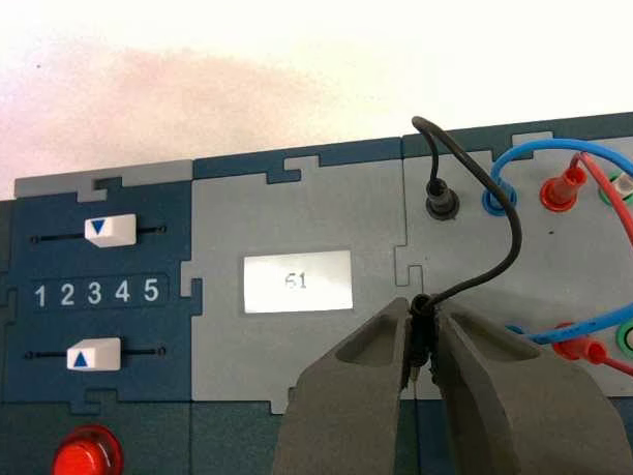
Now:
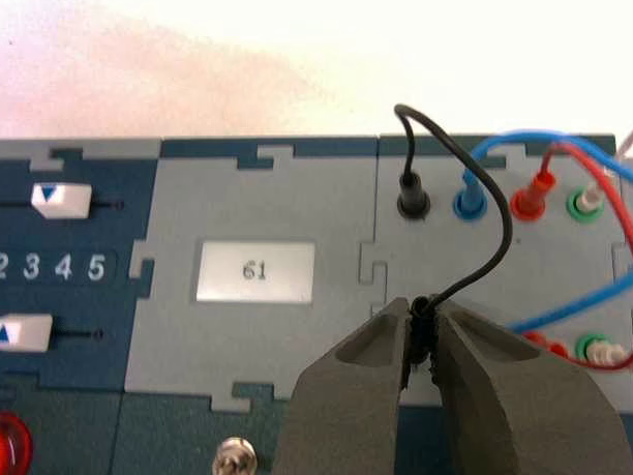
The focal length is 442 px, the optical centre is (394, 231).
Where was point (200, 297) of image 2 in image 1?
[247, 310]
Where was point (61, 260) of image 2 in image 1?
[119, 285]
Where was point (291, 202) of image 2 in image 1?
[322, 212]
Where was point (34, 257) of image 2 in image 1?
[95, 284]
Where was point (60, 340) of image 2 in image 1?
[130, 359]
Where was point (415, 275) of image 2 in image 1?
[450, 274]
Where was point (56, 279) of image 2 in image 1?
[117, 303]
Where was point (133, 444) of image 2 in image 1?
[207, 447]
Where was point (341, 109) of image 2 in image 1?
[361, 98]
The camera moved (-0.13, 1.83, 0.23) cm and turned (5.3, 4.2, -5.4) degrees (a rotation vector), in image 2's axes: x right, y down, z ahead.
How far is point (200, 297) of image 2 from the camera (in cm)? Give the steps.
Same point in image 1: (247, 310)
Lens distortion: small
Corrected for the turn = (247, 310) rotated by (-5.3, -4.2, 5.4) degrees = (197, 339)
Disparity in y = 339 - 297 = 42 px
Pixels from centre = 339 - 231 = 108 px
Depth = (focal length * move down - pixels from centre * move ahead) / disparity = (442 * 1.83 - 108 * 0.23) / 42 = (808.86 - 24.84) / 42 = 784.02 / 42 = 18.7 cm
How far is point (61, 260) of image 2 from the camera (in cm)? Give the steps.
Same point in image 1: (119, 285)
Lens distortion: small
Corrected for the turn = (119, 285) rotated by (-5.3, -4.2, 5.4) degrees = (61, 301)
Disparity in y = 301 - 260 = 41 px
Pixels from centre = 301 - 231 = 70 px
Depth = (focal length * move down - pixels from centre * move ahead) / disparity = (442 * 1.83 - 70 * 0.23) / 41 = (808.86 - 16.1) / 41 = 792.76 / 41 = 19.3 cm
